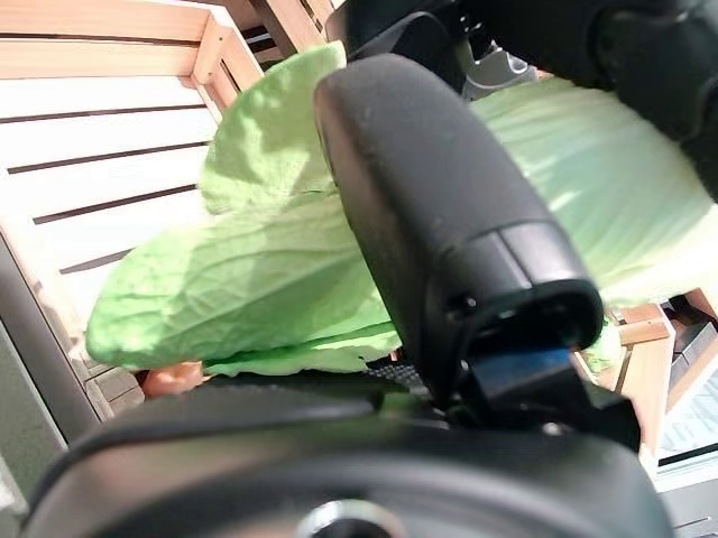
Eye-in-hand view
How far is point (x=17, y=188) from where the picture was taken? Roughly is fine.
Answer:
0.41 m.
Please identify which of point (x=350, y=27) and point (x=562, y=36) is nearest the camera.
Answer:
Point (x=562, y=36).
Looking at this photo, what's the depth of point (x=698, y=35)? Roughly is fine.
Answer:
0.08 m.
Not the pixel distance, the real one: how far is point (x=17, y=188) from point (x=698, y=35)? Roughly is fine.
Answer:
0.59 m.
